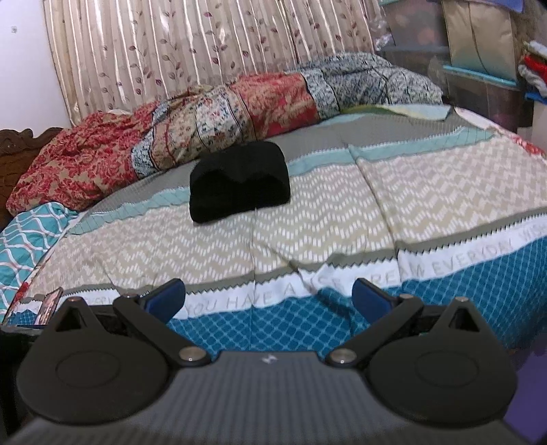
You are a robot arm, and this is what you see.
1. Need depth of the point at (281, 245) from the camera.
Depth: 0.354 m.
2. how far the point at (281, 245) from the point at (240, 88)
It's about 0.761 m.
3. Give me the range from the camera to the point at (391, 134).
Roughly 0.572 m.
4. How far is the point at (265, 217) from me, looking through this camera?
0.430 m.
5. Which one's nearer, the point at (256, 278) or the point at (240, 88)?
The point at (256, 278), it seems.
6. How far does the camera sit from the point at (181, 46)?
It's roughly 1.077 m from the lens.
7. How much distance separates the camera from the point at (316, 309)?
Somewhere near 0.247 m.
